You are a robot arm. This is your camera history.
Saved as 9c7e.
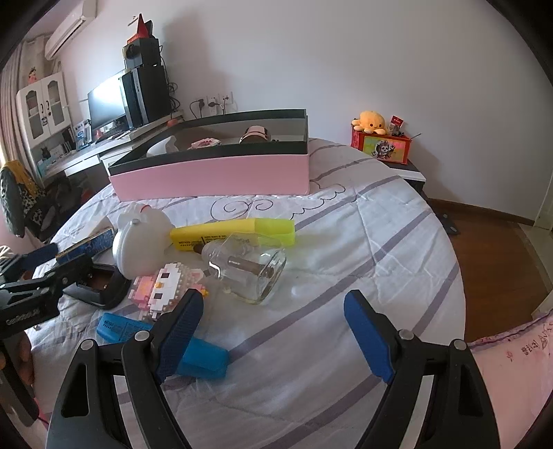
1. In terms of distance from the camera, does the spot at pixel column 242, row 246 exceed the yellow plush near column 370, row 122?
No
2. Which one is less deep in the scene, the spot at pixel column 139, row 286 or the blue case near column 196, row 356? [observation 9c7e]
The blue case near column 196, row 356
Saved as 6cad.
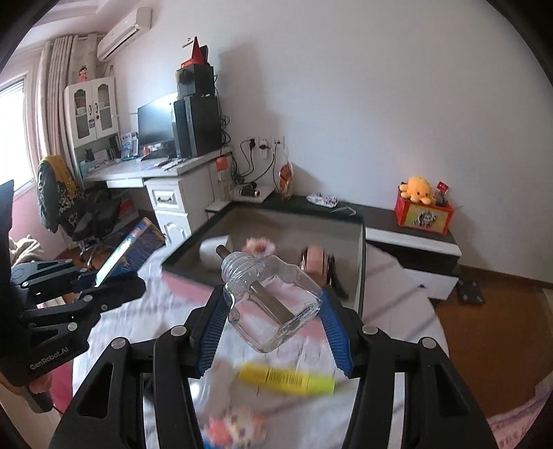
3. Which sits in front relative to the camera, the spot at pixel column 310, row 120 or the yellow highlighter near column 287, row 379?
The yellow highlighter near column 287, row 379
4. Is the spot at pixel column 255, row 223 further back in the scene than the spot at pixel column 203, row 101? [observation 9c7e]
No
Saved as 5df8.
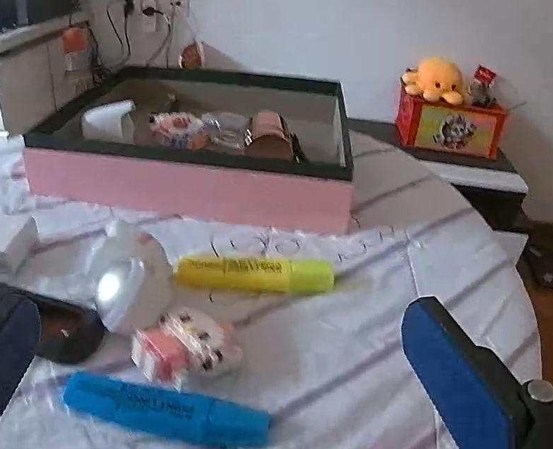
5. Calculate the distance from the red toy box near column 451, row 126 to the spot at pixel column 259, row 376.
1181 mm
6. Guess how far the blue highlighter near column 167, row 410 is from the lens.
188 mm
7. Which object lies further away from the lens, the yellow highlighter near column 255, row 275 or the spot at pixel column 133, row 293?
The yellow highlighter near column 255, row 275
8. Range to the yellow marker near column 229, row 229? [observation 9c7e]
156 mm
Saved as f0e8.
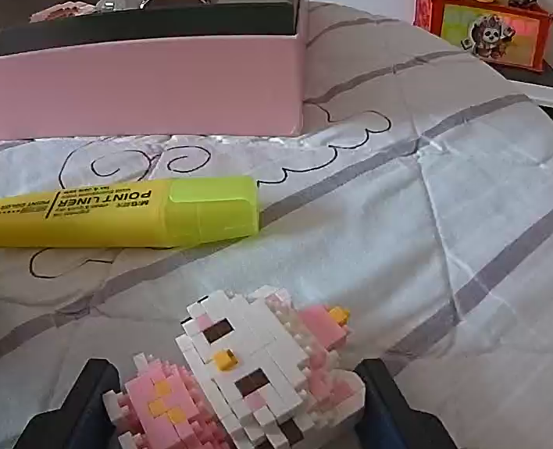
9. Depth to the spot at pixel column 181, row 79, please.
193 mm
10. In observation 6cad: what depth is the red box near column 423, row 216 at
929 mm
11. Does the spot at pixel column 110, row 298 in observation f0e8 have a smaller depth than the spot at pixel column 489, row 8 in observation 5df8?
Yes
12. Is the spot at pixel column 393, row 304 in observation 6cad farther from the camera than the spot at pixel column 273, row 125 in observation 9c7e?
No
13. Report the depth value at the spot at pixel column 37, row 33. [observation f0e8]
181 mm
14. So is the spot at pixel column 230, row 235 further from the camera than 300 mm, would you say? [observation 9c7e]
No
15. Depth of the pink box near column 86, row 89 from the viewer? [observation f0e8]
197 mm
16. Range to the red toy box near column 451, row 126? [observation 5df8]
1212 mm
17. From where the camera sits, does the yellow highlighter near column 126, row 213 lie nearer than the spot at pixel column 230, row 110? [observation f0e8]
Yes
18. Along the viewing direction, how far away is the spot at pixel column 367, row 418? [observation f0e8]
96 mm
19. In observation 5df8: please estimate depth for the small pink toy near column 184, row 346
211 mm
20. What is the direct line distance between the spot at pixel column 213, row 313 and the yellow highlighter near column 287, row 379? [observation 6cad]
155 mm
